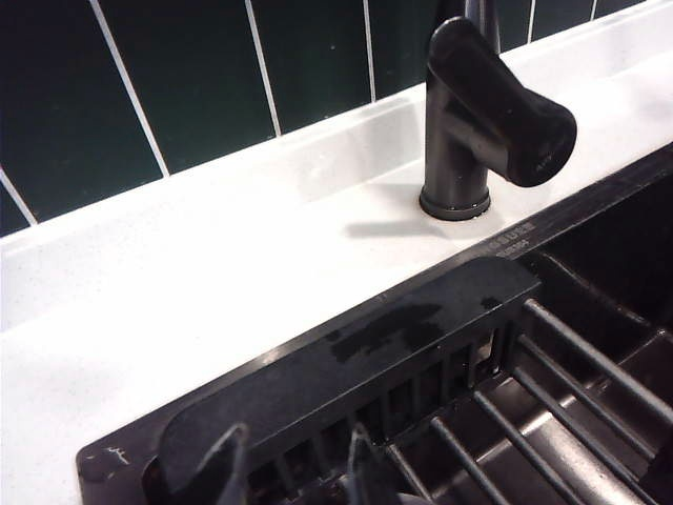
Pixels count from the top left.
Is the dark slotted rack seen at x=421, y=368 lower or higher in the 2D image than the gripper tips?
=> Higher
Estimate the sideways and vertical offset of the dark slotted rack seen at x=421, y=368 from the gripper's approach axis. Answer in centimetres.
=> Right 5 cm and down 9 cm
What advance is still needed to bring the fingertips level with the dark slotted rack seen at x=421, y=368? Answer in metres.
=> 0.12 m
